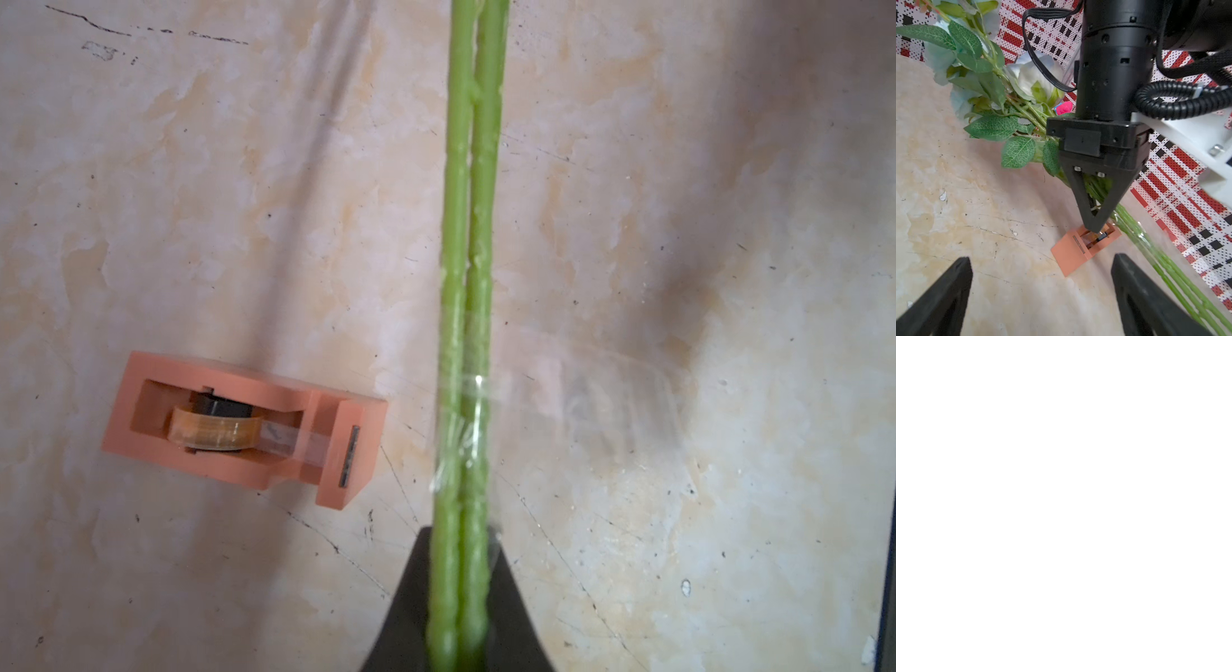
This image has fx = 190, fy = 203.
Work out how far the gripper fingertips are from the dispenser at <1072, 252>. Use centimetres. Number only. 20.1
